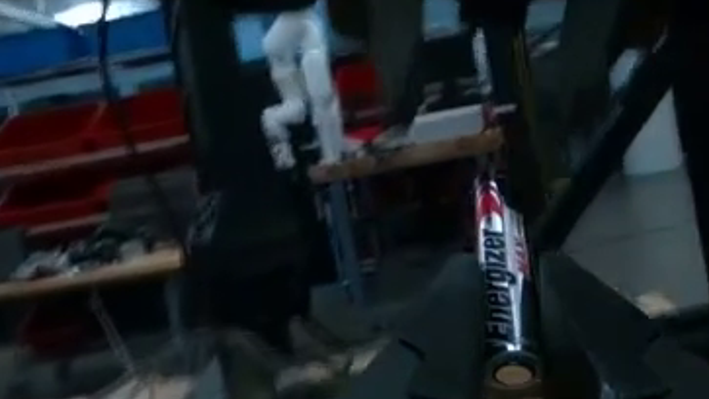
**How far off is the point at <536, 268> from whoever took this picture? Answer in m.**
0.10m

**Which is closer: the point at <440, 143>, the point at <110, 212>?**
The point at <440, 143>

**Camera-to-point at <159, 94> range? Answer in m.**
3.38m

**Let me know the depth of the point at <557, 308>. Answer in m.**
0.08m

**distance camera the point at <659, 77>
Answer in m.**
0.41m

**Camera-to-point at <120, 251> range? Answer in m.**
2.51m

